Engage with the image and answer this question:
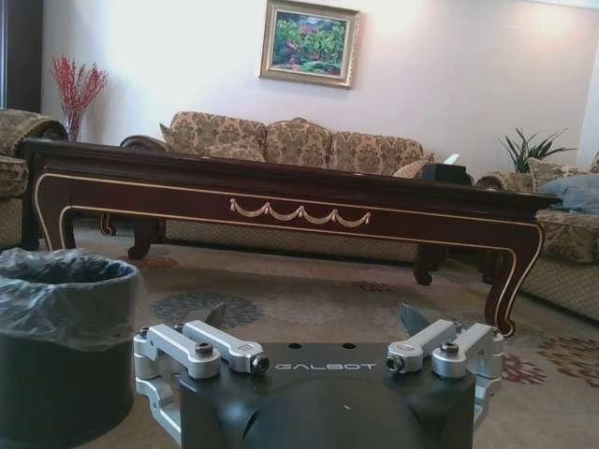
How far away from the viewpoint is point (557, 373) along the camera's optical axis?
1.012 m

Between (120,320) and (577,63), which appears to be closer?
(120,320)

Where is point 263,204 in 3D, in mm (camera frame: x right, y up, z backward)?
(-101, 72, -1165)

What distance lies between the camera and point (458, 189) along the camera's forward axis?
3.804 ft

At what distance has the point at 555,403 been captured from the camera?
0.853 metres

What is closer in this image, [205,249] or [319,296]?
[319,296]

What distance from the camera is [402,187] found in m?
1.160

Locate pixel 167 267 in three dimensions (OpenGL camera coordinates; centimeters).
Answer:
(-60.8, -19.4, -173.4)

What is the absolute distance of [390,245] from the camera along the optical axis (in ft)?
7.732

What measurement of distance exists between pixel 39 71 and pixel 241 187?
9.270 ft

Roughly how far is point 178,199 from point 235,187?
183 millimetres

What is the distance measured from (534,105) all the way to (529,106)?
53mm

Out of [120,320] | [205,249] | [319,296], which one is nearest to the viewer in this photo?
[120,320]

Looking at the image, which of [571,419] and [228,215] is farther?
[228,215]

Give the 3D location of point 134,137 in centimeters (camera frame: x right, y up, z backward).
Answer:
(-98.5, 54.5, -223.0)

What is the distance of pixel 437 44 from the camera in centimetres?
314.5

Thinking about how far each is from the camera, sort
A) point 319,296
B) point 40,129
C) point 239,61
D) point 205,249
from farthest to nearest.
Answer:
point 239,61, point 205,249, point 40,129, point 319,296

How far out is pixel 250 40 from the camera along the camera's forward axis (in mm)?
3052

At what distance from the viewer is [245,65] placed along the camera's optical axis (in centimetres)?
307.6

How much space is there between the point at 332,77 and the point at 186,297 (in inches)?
96.92

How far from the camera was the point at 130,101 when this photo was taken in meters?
3.044

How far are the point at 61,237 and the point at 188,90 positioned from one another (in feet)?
7.437

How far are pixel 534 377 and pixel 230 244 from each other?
69.72 inches
